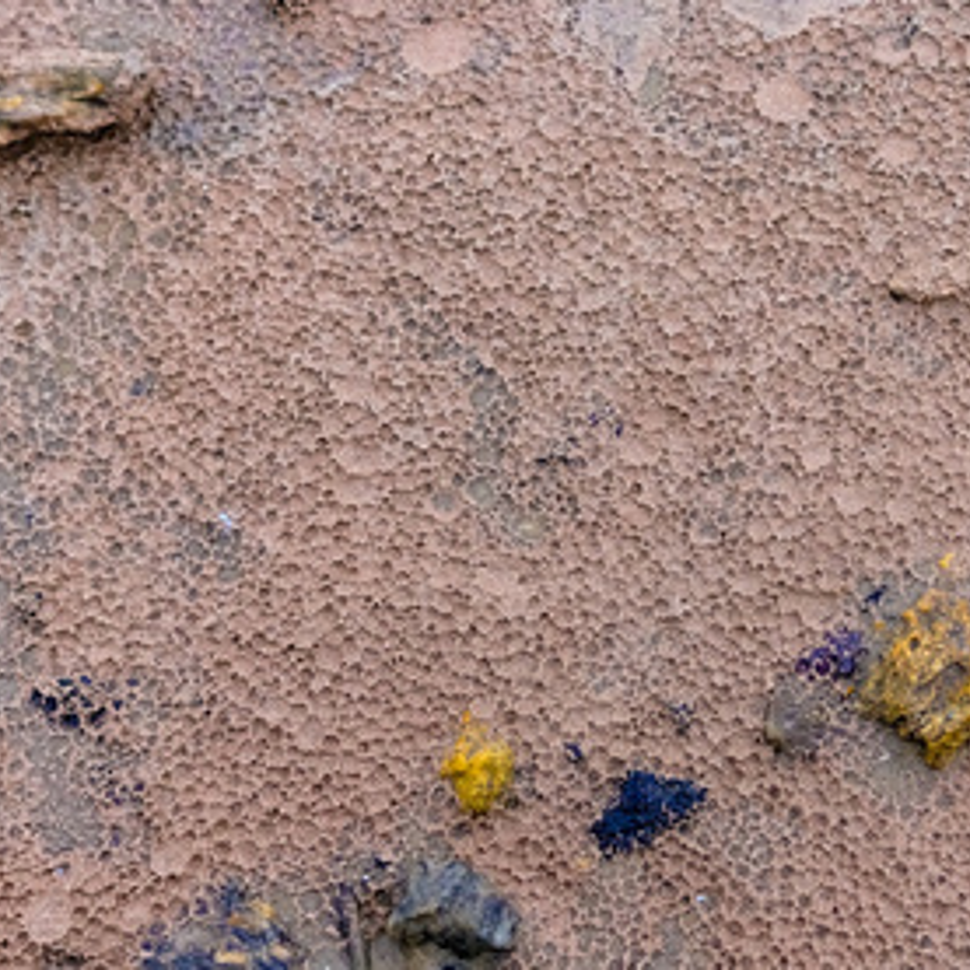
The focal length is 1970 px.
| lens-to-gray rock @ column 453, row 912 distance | 74.1cm |
